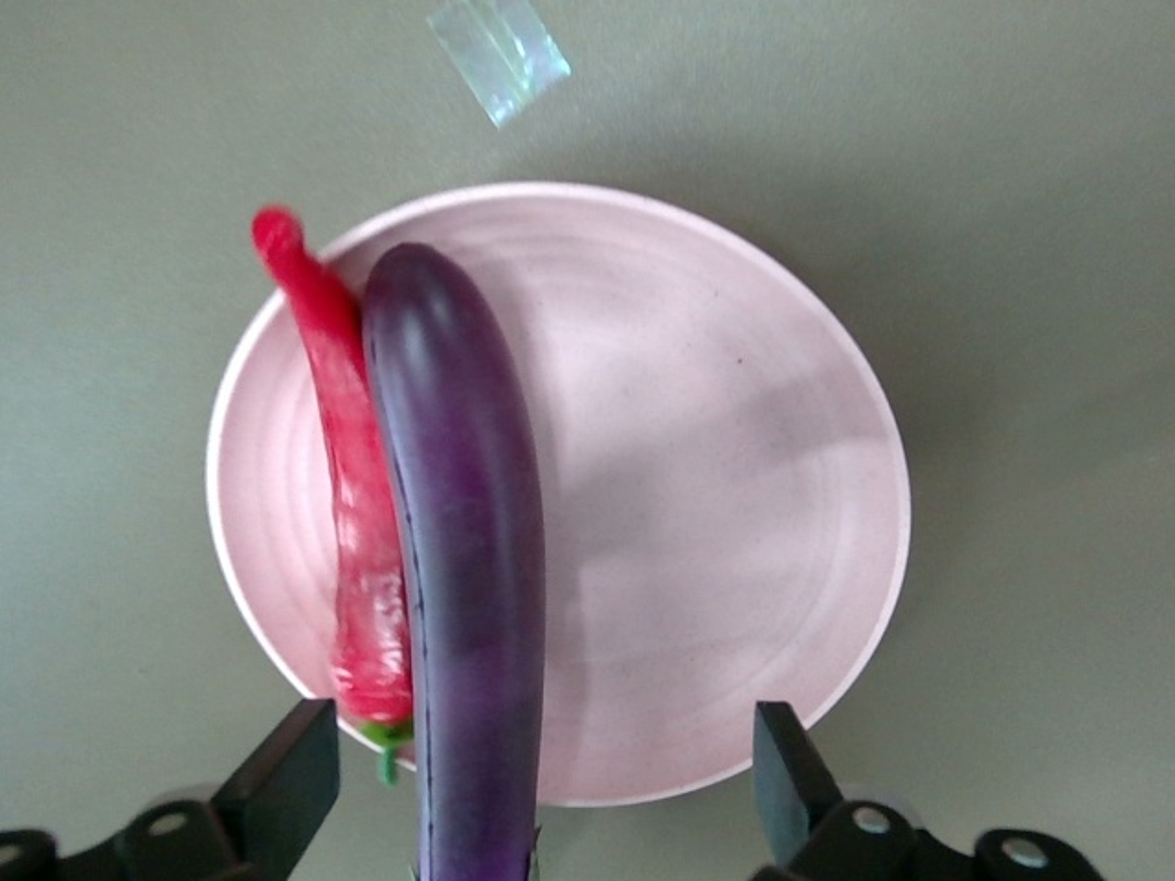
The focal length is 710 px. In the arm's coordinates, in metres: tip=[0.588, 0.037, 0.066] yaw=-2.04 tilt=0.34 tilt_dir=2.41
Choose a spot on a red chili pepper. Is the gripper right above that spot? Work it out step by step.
Red chili pepper: pixel (373, 656)
Where the gripper would land: (577, 565)
Gap right in the image ≈ -0.058 m
Gap up in the image ≈ -0.016 m
Image right, in the arm's axes = (cos(yaw), sin(yaw)) = (cos(-2.04), sin(-2.04)) = (-0.452, -0.892)
Image up, in the arm's axes = (-sin(yaw), cos(yaw)) = (0.892, -0.452)
Move = gap right × image right + gap up × image up = -0.058 × (-0.452, -0.892) + (-0.016) × (0.892, -0.452) = (0.012, 0.059) m
Goal = tip + move = (0.588, 0.037) + (0.012, 0.059) = (0.600, 0.096) m
Length of the move = √(0.012² + 0.059²) = 0.060 m
Lined up (within 0.02 m)? 0.060 ≥ 0.02, so no
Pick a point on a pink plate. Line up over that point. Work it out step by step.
Pink plate: pixel (724, 467)
Where the gripper would land: (577, 565)
Gap right in the image ≈ 0.043 m
Gap up in the image ≈ 0.034 m
Image right, in the arm's axes = (cos(yaw), sin(yaw)) = (cos(-2.04), sin(-2.04)) = (-0.452, -0.892)
Image up, in the arm's axes = (-sin(yaw), cos(yaw)) = (0.892, -0.452)
Move = gap right × image right + gap up × image up = 0.043 × (-0.452, -0.892) + 0.034 × (0.892, -0.452) = (0.011, -0.054) m
Goal = tip + move = (0.588, 0.037) + (0.011, -0.054) = (0.599, -0.017) m
Length of the move = √(0.011² + (-0.054)²) = 0.055 m
Lined up to begin with (within 0.02 m)? 0.055 ≥ 0.02, so no
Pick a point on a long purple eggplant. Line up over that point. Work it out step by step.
Long purple eggplant: pixel (450, 408)
Where the gripper would land: (577, 565)
Gap right in the image ≈ -0.025 m
Gap up in the image ≈ 0.063 m
Image right, in the arm's axes = (cos(yaw), sin(yaw)) = (cos(-2.04), sin(-2.04)) = (-0.452, -0.892)
Image up, in the arm's axes = (-sin(yaw), cos(yaw)) = (0.892, -0.452)
Move = gap right × image right + gap up × image up = -0.025 × (-0.452, -0.892) + 0.063 × (0.892, -0.452) = (0.067, -0.006) m
Goal = tip + move = (0.588, 0.037) + (0.067, -0.006) = (0.655, 0.031) m
Length of the move = √(0.067² + (-0.006)²) = 0.067 m
Lined up to begin with (within 0.02 m)? 0.067 ≥ 0.02, so no
